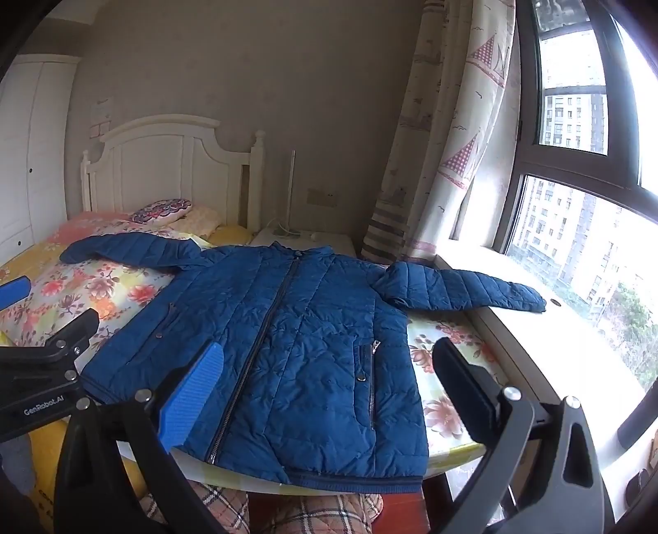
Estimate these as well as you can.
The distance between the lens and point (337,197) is 138.8 cm.
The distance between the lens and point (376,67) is 103.3 cm.
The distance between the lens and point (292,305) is 51.4 cm.
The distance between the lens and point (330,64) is 103.2 cm.
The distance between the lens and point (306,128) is 120.6 cm.
